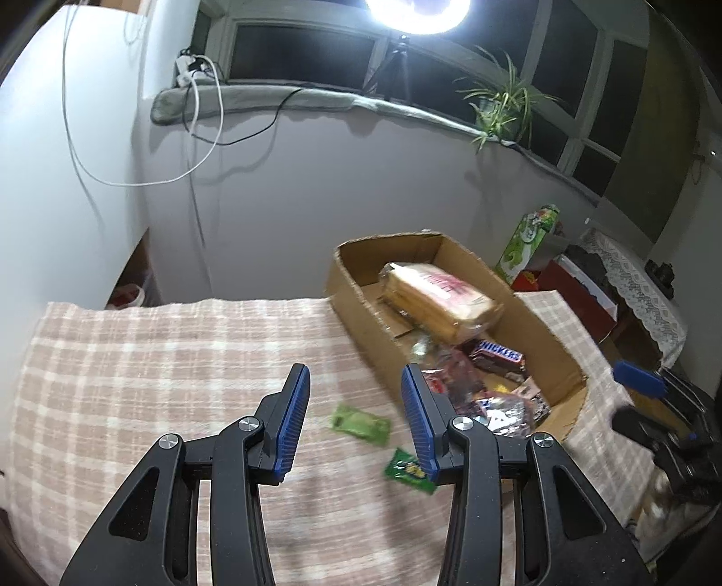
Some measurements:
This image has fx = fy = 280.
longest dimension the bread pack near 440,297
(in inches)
5 in
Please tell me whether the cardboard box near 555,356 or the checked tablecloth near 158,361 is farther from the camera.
the cardboard box
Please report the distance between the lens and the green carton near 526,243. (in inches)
31 in
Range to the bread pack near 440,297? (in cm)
24 cm
